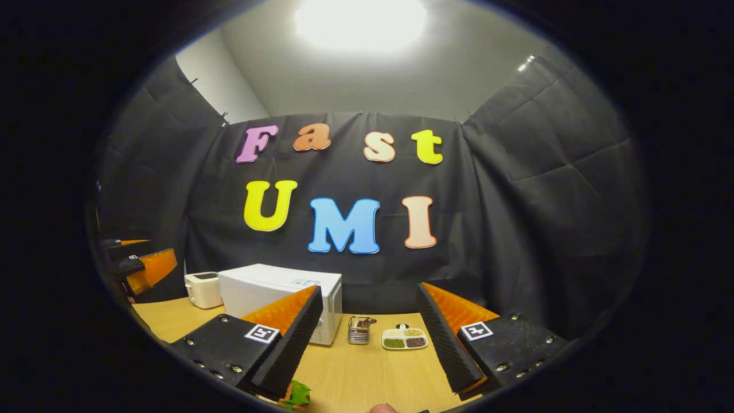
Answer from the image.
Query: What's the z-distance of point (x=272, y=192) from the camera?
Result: 89.8 cm.
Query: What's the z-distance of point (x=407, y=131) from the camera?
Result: 105.0 cm.
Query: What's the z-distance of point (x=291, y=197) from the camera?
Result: 89.8 cm.
